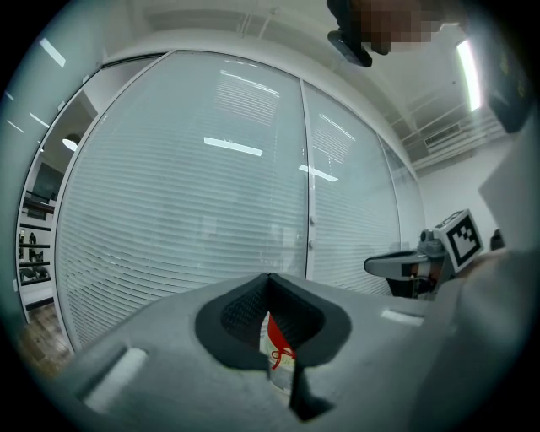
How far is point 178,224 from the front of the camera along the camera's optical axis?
33.1cm

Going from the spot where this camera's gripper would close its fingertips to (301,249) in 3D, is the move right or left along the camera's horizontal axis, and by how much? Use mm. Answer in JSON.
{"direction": "right", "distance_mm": 106}

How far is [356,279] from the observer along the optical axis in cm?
55.7

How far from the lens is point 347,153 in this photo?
0.714 metres

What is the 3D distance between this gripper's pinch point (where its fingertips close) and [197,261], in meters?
0.332

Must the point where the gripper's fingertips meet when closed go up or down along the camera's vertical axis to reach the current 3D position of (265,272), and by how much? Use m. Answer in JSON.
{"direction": "down", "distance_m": 0.139}

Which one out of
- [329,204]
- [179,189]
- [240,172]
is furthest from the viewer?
[329,204]

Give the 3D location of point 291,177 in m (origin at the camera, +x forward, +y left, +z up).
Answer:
(0.510, -0.082, 0.153)

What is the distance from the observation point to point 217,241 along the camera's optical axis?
1.204 ft

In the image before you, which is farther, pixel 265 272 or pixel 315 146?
pixel 315 146

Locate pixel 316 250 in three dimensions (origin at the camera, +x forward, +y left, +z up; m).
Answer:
(0.489, -0.183, -0.145)

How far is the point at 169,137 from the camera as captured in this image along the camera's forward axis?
350mm

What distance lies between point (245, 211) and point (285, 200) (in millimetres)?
161

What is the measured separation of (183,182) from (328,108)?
112.5cm

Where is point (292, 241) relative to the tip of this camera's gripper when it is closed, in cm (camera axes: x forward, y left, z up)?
(35.0, -6.8, -4.7)

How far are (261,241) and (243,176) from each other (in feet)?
0.772

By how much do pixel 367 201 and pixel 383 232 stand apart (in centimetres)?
28.6

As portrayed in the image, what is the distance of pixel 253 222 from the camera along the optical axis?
16.56 inches

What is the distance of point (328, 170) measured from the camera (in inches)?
23.77

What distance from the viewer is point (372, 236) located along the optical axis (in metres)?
0.665

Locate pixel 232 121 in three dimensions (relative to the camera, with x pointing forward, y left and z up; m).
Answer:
(0.457, 0.167, 0.399)

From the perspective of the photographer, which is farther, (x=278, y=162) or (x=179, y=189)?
(x=278, y=162)

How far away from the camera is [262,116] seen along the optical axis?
51.9 cm

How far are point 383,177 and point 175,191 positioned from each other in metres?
1.438

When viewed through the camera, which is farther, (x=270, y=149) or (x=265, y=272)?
(x=270, y=149)

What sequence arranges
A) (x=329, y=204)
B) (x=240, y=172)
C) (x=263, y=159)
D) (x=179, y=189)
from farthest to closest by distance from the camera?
(x=329, y=204) > (x=263, y=159) > (x=240, y=172) > (x=179, y=189)

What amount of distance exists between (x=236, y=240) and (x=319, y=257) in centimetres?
33.5
